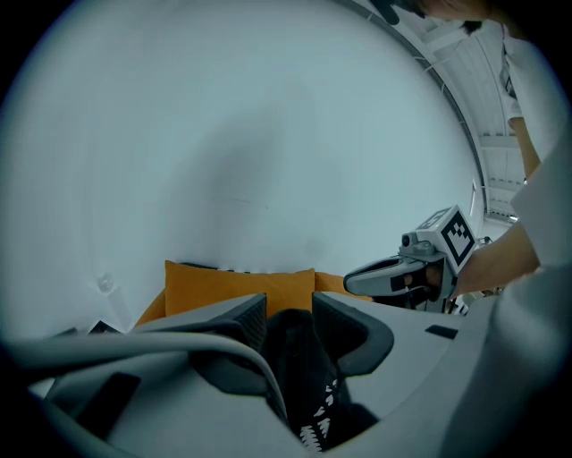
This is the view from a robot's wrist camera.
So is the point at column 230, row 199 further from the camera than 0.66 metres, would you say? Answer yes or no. no
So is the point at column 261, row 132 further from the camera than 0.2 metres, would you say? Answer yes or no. yes
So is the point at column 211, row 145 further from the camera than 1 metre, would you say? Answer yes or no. no
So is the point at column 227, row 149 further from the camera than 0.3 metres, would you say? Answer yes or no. yes
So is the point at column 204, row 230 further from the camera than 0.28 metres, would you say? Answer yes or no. yes
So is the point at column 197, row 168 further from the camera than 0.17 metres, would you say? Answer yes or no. yes
